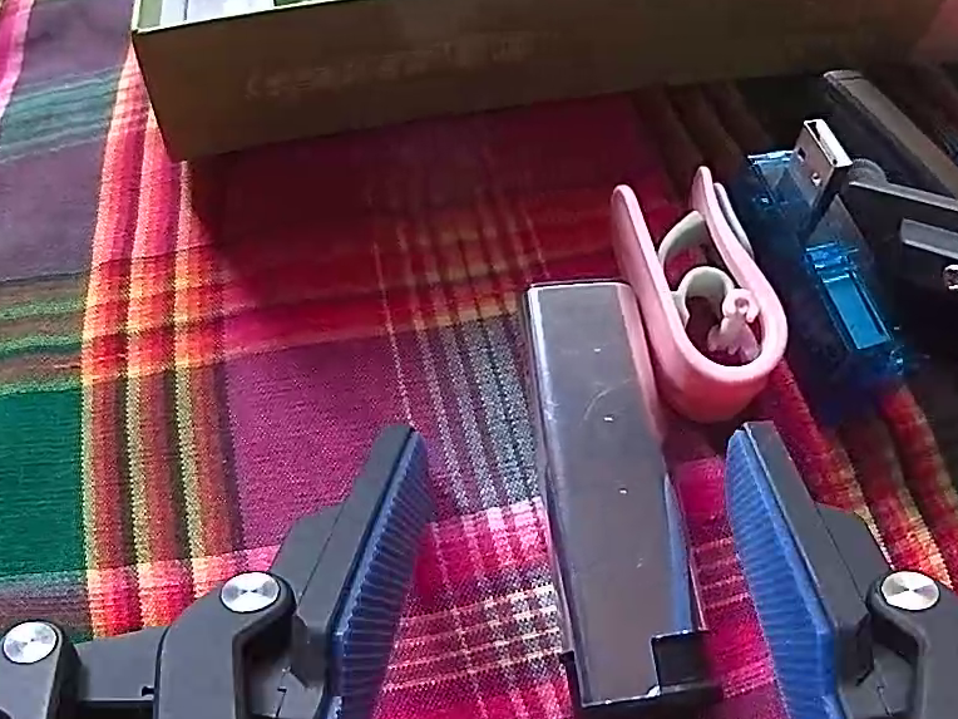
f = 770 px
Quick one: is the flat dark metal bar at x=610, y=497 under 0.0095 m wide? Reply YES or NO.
NO
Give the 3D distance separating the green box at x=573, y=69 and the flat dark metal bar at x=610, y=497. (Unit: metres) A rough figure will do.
0.10 m or so.
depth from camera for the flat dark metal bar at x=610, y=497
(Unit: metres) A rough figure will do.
Roughly 0.12 m from the viewpoint.
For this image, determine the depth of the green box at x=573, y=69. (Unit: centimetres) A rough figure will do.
I'd estimate 17 cm.
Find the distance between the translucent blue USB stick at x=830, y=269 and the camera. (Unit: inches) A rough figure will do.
Approximately 5 in.
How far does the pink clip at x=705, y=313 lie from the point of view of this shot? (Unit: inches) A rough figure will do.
I'd estimate 6 in.
